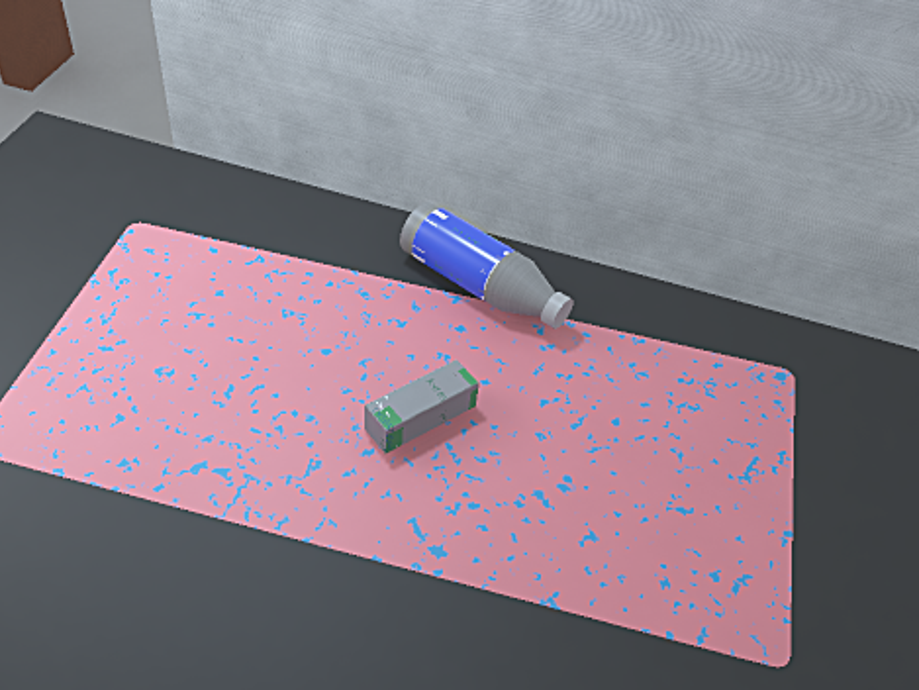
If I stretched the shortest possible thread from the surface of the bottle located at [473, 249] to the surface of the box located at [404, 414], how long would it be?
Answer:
Around 85 mm
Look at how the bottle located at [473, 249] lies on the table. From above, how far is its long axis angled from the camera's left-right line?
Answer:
Around 39°
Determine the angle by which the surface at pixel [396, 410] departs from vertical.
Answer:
Around 89°
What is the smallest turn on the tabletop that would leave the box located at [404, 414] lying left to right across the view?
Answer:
Around 37°
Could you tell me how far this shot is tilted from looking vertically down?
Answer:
Around 43°
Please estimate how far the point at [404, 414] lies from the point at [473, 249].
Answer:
Around 187 mm
